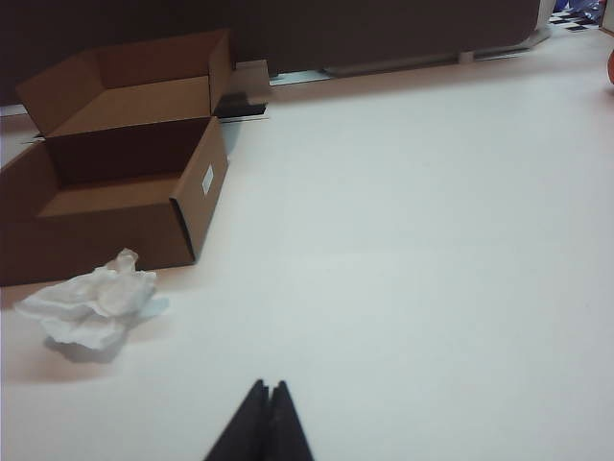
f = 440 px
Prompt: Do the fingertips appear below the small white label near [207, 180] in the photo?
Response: yes

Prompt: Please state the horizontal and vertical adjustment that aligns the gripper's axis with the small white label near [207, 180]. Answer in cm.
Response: left by 9.7 centimeters, down by 9.6 centimeters

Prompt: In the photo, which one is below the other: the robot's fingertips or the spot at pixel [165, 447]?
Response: the spot at pixel [165, 447]

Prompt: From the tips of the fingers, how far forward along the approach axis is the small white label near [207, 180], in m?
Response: roughly 0.314 meters

